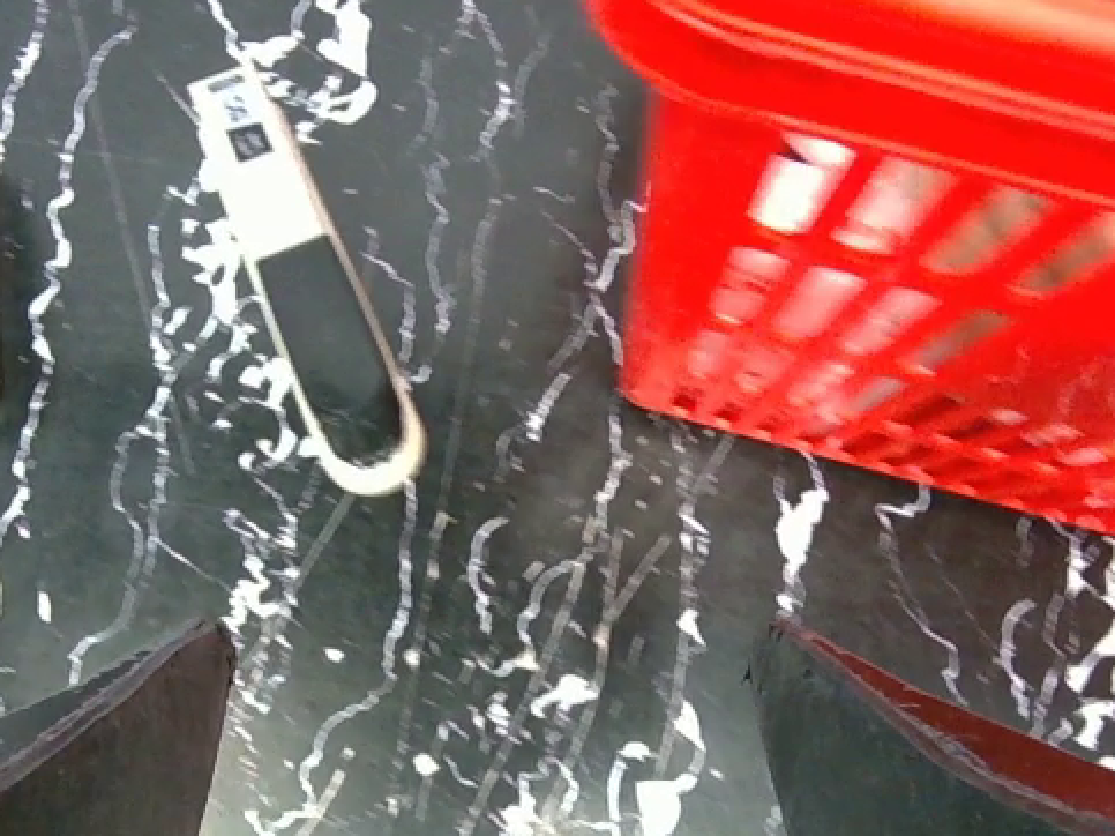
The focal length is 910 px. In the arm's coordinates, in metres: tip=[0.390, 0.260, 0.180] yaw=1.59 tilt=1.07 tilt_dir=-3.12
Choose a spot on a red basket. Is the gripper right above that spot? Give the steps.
Red basket: pixel (938, 255)
Spot straight below the gripper: (504, 684)
Gap right in the image ≈ 0.076 m
Gap up in the image ≈ 0.065 m
Image right, in the arm's axes = (cos(yaw), sin(yaw)) = (cos(1.59), sin(1.59)) = (-0.019, 1.000)
Image up, in the arm's axes = (-sin(yaw), cos(yaw)) = (-1.000, -0.019)
Move = gap right · image right + gap up · image up = 0.076 · (-0.019, 1.000) + 0.065 · (-1.000, -0.019) = (-0.066, 0.075) m
New position = tip + move = (0.390, 0.260) + (-0.066, 0.075) = (0.324, 0.335) m
Distance to move = √((-0.066)² + 0.075²) = 0.100 m
Lined up (within 0.02 m)? 0.100 ≥ 0.02, so no
